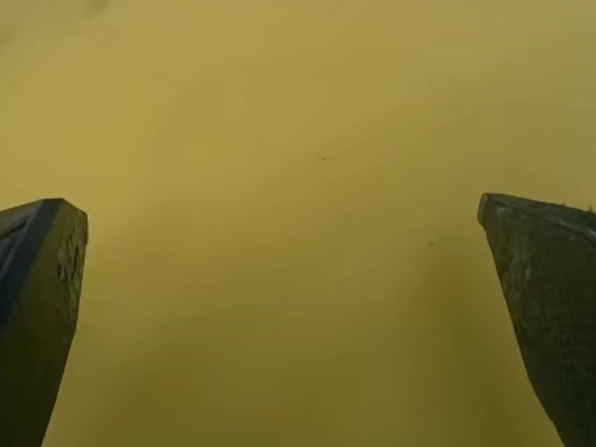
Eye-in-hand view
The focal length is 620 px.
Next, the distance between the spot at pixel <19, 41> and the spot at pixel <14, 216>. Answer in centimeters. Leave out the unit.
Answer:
9.9
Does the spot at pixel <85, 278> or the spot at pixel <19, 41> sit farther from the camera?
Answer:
spot at pixel <19, 41>
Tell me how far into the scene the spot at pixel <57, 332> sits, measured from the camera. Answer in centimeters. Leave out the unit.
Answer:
8.2
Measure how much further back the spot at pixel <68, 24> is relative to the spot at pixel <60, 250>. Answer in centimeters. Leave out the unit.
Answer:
7.6
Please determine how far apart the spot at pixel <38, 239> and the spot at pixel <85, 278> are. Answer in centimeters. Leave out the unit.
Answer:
3.0
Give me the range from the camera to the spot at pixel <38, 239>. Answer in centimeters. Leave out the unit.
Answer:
7.4
